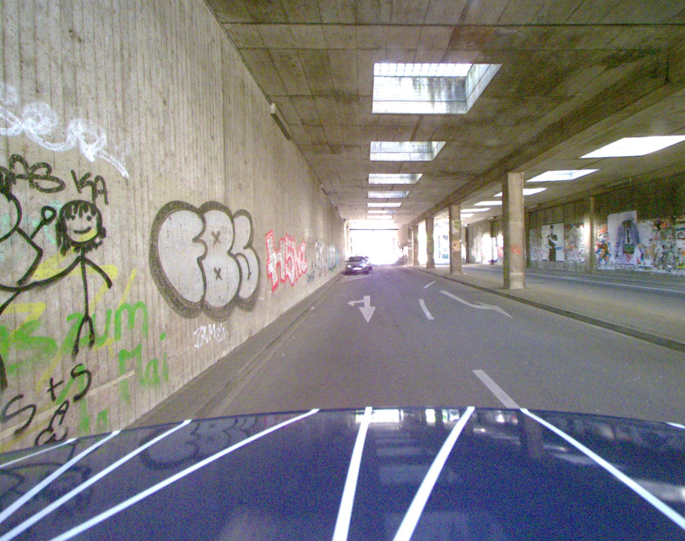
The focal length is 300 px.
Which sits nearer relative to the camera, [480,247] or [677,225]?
[677,225]

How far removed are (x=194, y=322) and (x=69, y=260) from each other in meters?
1.68

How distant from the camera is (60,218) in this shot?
229 centimetres

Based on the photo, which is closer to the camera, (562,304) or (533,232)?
(562,304)

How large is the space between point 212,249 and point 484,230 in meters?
33.9

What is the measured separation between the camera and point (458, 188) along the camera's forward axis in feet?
48.9

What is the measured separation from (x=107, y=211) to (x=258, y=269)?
3506 millimetres

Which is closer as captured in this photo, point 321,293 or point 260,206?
point 260,206

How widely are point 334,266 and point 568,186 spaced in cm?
1397

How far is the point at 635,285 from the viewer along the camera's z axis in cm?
1220

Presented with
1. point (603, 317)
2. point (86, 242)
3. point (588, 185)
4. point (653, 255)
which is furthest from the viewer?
point (588, 185)

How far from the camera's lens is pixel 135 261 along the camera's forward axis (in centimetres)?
298

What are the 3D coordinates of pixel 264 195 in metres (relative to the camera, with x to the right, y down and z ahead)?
(-1.62, -1.60, 6.52)

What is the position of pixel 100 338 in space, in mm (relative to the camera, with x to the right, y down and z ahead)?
(-1908, 534, 2626)

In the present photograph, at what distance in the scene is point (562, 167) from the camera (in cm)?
1108

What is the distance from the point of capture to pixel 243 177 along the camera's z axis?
546 cm

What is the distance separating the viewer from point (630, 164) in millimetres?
10704

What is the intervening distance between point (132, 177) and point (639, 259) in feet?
64.2

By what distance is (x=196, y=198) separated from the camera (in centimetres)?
397

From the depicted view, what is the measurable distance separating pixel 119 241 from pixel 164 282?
2.23ft

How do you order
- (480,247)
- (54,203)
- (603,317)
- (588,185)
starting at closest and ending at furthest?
(54,203), (603,317), (588,185), (480,247)

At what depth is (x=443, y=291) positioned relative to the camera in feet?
39.5

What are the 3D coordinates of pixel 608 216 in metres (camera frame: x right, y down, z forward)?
(14.69, -2.94, 15.25)
